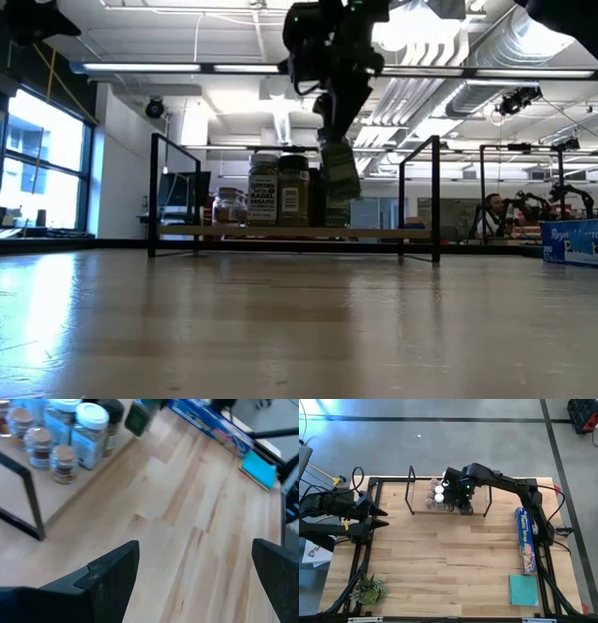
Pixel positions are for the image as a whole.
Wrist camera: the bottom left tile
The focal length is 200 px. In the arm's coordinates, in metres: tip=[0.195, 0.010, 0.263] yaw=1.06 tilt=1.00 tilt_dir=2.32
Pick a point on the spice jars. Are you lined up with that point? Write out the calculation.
Spice jars: pixel (67, 433)
Where the gripper would land if lowered vertically: (108, 611)
Gap right in the picture: about -0.126 m
Gap up in the picture: about 0.243 m
Picture right, in the arm's axes = (cos(yaw), sin(yaw)) = (cos(1.06), sin(1.06)) = (0.489, 0.872)
Picture up, in the arm's axes = (-sin(yaw), cos(yaw)) = (-0.872, 0.489)
Move = gap right * picture right + gap up * picture up = -0.126 * (0.489, 0.872) + 0.243 * (-0.872, 0.489) = (-0.274, 0.009) m
Target = tip + move = (0.195, 0.010) + (-0.274, 0.009) = (-0.079, 0.019) m
Distance to move = sqrt((-0.274)^2 + 0.009^2) = 0.274 m
Lined up (within 0.02 m)? 0.274 >= 0.02, so no
